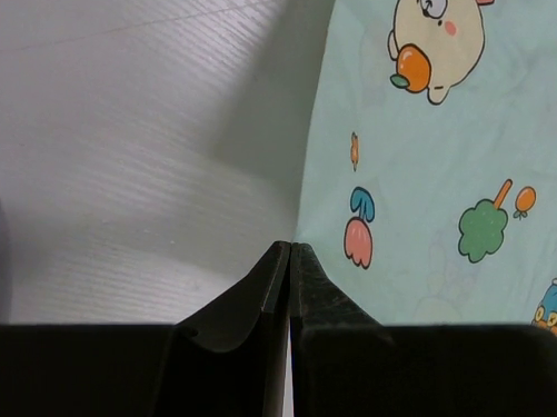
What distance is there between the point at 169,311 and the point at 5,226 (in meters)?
0.075

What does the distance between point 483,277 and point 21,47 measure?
11.58 inches

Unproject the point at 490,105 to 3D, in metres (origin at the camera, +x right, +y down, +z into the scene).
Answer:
(0.130, -0.063, 0.255)

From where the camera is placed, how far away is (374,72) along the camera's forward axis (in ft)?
0.698

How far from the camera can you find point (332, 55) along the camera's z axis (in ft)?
0.659

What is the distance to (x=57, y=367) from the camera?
0.109 feet

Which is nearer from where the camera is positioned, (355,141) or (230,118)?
(230,118)

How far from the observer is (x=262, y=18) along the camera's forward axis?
184 mm

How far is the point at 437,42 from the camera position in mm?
223

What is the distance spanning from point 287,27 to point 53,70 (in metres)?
0.094

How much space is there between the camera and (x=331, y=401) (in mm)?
30

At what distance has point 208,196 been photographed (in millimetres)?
195

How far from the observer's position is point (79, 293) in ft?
0.594

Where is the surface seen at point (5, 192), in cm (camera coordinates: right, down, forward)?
(-9.7, -0.6, 15.9)

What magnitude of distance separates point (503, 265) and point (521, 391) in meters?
0.316

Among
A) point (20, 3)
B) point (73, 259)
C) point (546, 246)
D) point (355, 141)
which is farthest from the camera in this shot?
point (546, 246)

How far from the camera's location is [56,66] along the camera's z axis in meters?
0.156

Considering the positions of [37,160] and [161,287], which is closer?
[37,160]

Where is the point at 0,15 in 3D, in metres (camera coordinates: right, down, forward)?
(-0.090, -0.063, 0.145)

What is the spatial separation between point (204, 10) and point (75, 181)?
8.3cm

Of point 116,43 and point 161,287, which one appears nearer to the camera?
point 116,43

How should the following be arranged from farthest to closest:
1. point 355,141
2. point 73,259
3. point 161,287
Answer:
point 355,141 → point 161,287 → point 73,259

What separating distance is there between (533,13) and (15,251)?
0.296 meters
